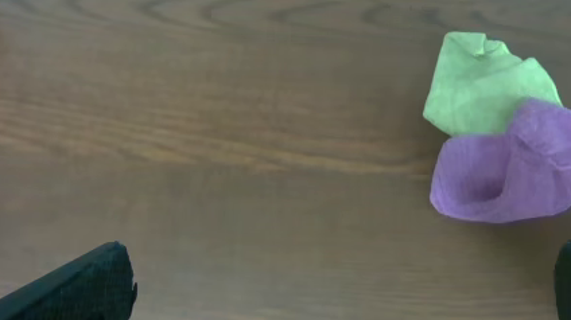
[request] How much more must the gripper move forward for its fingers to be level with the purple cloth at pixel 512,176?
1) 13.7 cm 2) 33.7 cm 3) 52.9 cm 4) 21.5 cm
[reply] 2
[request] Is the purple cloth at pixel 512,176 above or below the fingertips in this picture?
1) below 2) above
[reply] 2
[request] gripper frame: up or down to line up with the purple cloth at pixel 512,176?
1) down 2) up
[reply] 1
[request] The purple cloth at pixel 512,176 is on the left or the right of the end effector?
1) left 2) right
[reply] 2
